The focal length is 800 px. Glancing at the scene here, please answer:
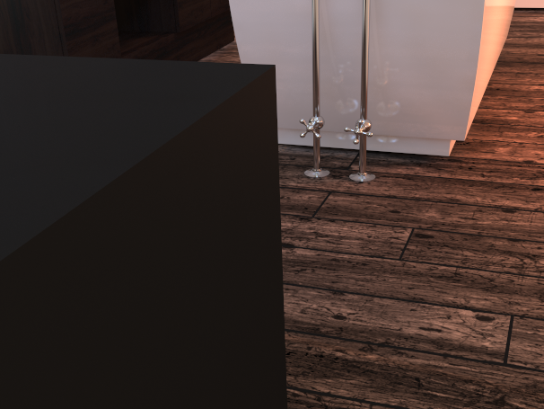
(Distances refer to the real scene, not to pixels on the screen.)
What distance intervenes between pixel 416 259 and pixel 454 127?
2.38 ft

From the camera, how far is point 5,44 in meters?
3.23

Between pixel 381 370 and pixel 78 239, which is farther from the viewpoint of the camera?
pixel 381 370

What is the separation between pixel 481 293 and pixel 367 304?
0.28 meters

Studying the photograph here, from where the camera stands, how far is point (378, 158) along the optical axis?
9.36 feet

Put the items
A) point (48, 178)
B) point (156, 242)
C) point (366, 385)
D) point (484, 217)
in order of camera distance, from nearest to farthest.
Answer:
point (48, 178)
point (156, 242)
point (366, 385)
point (484, 217)

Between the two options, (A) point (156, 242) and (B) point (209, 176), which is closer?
(A) point (156, 242)

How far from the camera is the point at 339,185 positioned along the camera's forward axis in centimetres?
263

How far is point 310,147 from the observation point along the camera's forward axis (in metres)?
2.99

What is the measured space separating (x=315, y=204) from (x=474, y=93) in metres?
0.64

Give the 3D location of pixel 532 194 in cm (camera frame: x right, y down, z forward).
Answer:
(81, -3, 251)

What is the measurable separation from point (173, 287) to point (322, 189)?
1.95 metres

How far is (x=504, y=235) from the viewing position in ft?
7.36

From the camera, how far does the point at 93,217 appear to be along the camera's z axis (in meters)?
0.53

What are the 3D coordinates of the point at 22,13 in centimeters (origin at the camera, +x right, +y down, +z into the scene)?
(-98, -75, 314)

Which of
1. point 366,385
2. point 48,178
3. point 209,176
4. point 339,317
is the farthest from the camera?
point 339,317

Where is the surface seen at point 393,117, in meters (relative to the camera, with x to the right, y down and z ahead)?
(0.41, -0.29, 2.73)

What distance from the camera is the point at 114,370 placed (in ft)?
1.93

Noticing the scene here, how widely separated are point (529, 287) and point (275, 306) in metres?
1.19

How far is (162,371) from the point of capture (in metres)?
0.67

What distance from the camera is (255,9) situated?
261 cm

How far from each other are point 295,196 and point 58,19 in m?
1.26

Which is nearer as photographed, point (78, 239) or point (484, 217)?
point (78, 239)
